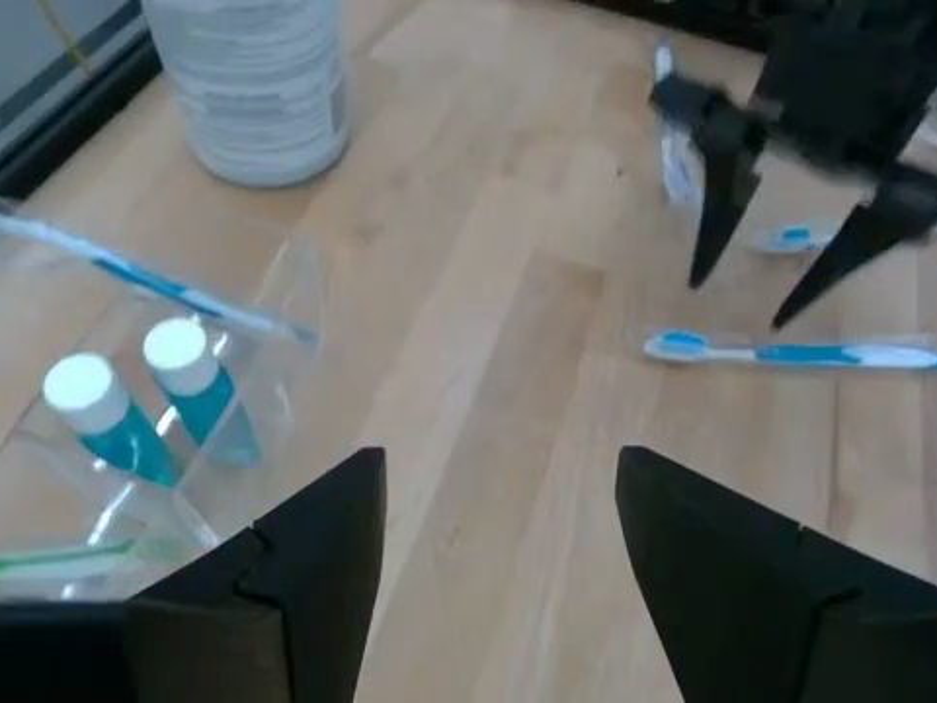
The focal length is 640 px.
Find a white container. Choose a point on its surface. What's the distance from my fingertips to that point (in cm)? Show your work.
Where the fingertips would meet: pixel (499, 468), depth ≈ 11.0 cm
White container: pixel (250, 51), depth ≈ 32.0 cm
Forward = object depth - fingertip depth = 32.0 - 11.0 = 21.0 cm
Right of the fingertips ≈ -10.6 cm
Down from the fingertips ≈ -17.5 cm
Total distance = √(forward² + right² + down²) = √(21.0² + (-10.6)² + (-17.5)²) = 29.3 cm
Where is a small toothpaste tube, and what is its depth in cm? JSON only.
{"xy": [90, 401], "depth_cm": 21.4}
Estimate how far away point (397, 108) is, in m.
0.450
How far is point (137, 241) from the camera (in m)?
0.371
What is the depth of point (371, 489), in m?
0.090
